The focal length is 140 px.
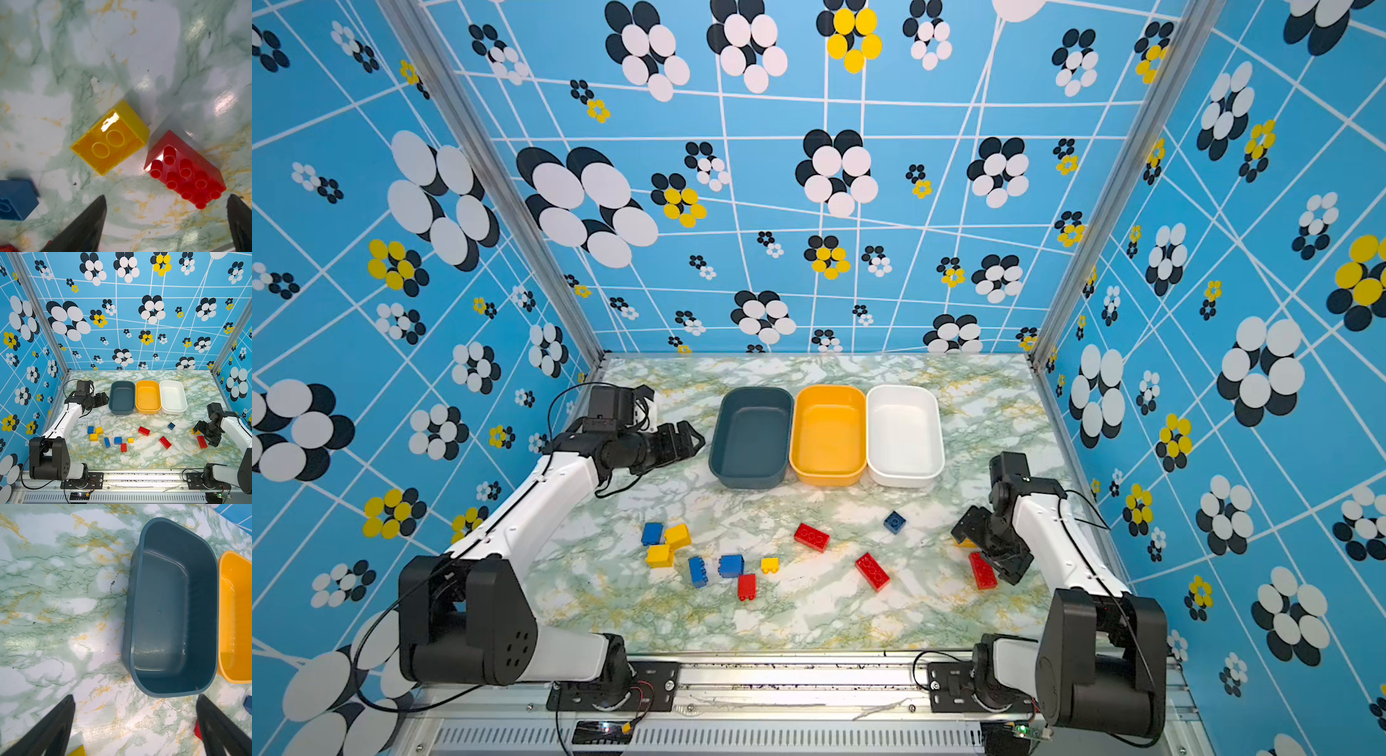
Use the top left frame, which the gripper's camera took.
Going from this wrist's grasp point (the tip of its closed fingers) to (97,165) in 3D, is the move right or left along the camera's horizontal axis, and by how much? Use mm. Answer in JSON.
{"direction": "left", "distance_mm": 45}

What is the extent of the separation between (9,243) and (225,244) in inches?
11.87

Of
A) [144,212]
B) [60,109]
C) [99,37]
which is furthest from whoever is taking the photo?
[144,212]

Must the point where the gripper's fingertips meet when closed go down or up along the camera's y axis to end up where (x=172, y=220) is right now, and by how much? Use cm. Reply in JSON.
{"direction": "down", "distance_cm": 5.5}

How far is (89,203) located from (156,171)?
10.8 centimetres

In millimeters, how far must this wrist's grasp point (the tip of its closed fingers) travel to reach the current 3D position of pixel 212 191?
42

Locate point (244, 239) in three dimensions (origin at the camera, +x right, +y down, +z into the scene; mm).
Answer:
(61, 57, 61)

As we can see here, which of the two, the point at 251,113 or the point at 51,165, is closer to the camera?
the point at 251,113

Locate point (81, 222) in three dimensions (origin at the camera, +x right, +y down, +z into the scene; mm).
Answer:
(-21, 45, 81)

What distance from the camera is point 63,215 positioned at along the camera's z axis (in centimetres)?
20.2

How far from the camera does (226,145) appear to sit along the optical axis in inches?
4.01

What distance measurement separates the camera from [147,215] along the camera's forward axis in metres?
0.165

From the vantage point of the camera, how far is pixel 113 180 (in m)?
0.154

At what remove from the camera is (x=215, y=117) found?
0.315 feet

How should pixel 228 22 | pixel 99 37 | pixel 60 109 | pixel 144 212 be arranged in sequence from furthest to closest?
pixel 144 212 > pixel 60 109 > pixel 99 37 > pixel 228 22

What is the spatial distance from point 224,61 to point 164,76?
41mm

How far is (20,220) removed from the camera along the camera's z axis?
6.99 inches

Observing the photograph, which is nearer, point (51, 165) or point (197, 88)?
point (197, 88)

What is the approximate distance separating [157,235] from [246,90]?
18.6 cm

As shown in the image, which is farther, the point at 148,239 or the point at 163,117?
the point at 148,239

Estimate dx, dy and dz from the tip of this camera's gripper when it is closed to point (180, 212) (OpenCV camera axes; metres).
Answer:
(0.035, 0.043, 0.057)

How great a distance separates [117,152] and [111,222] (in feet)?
0.395

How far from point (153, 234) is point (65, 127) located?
157 mm

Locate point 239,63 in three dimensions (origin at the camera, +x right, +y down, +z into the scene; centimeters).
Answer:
(7.4, -4.0, 7.7)

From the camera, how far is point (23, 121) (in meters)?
0.151

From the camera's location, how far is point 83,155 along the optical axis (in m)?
0.117

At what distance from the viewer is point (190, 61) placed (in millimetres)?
87
